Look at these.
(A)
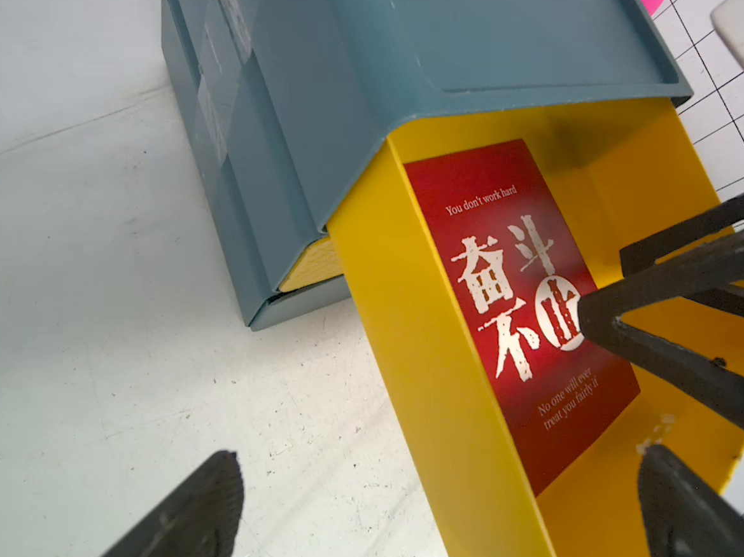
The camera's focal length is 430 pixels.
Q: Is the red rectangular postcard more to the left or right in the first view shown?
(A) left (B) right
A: B
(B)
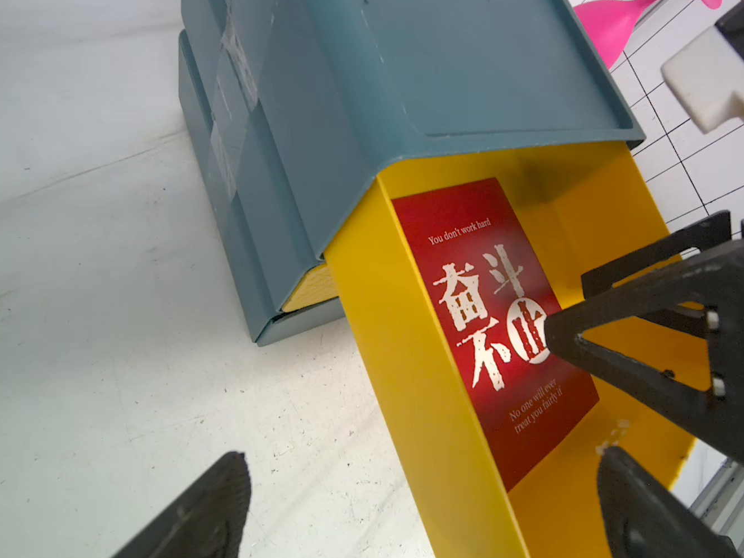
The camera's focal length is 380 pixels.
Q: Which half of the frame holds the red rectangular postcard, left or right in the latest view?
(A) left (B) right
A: B
